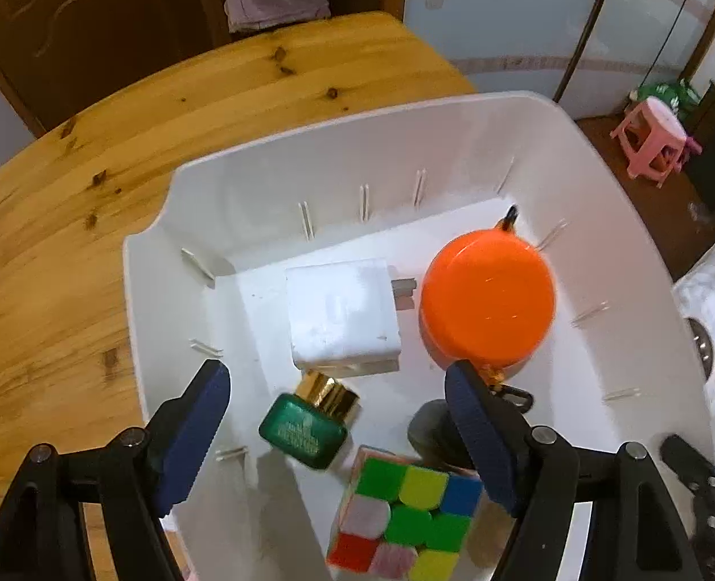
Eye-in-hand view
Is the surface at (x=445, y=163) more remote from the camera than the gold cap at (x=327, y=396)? yes
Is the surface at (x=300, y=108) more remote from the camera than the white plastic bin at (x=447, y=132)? yes
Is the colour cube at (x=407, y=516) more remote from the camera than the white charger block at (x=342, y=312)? no
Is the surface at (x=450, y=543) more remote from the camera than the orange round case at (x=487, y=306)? no
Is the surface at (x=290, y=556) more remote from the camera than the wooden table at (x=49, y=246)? no
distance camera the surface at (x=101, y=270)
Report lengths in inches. 8.4 in
